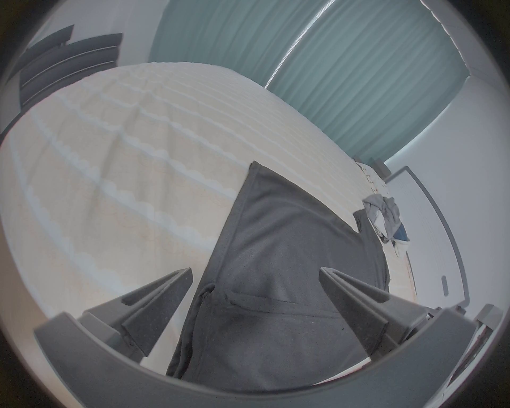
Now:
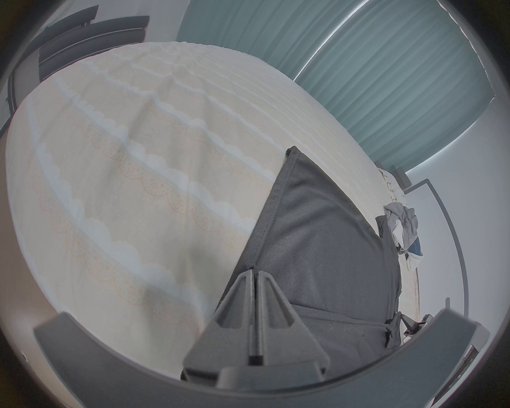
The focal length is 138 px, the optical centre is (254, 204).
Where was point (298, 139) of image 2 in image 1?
[263, 151]
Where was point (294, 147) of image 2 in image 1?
[254, 162]
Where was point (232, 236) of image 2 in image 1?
[195, 254]
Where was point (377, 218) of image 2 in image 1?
[354, 214]
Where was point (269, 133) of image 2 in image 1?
[232, 150]
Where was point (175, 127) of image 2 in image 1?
[140, 160]
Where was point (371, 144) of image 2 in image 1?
[348, 139]
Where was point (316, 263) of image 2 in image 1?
[282, 270]
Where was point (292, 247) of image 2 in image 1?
[254, 259]
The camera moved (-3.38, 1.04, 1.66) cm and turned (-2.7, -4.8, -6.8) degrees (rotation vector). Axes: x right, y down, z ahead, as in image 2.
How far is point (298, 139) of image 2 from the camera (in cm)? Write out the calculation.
Same point in image 1: (263, 151)
Lens distortion: too large to triangulate
Depth by eye ≈ 27.3 cm
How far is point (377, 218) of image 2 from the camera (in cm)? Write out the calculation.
Same point in image 1: (354, 214)
Lens distortion: too large to triangulate
Depth by eye ≈ 35.7 cm
